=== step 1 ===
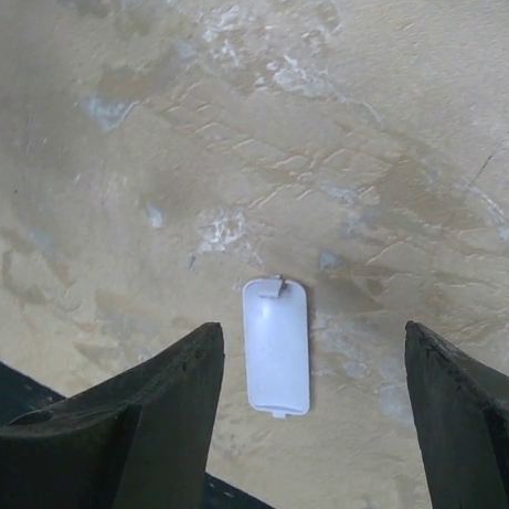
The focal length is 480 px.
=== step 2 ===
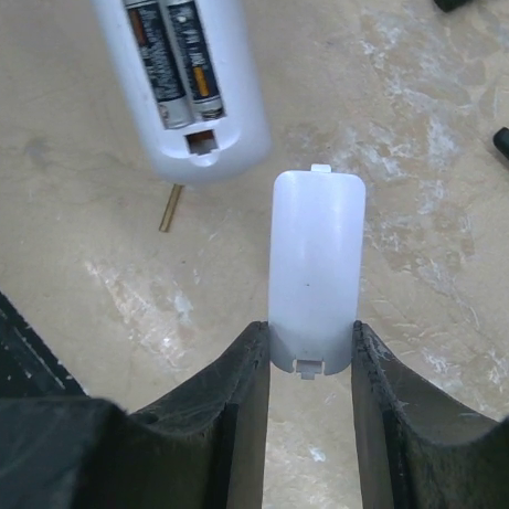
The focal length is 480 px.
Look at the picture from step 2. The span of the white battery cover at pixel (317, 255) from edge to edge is 27 mm.
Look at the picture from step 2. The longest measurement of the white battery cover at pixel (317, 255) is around 64 mm.
